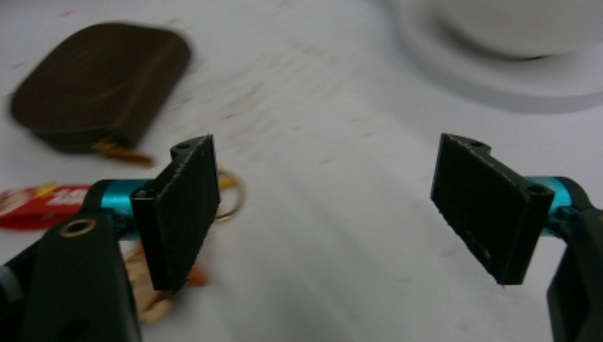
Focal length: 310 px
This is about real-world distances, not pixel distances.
Between point (556, 163) and point (93, 160), the distance is 27.5 cm.
Between point (435, 144) and point (206, 30), the distance is 20.8 cm.
Between point (76, 163) and point (127, 70), the distance is 6.6 cm.
Between point (206, 30) and point (127, 70), the greater distance from the camera belongs to point (206, 30).
From the viewpoint of this photo, point (76, 163) is 18.9 cm away.
The estimated depth of point (367, 148) from the camera is 18.6 cm.
Seen from the camera, point (556, 163) lies at a depth of 17.5 cm.
The distance between the lens and point (435, 144) is 18.6 cm.
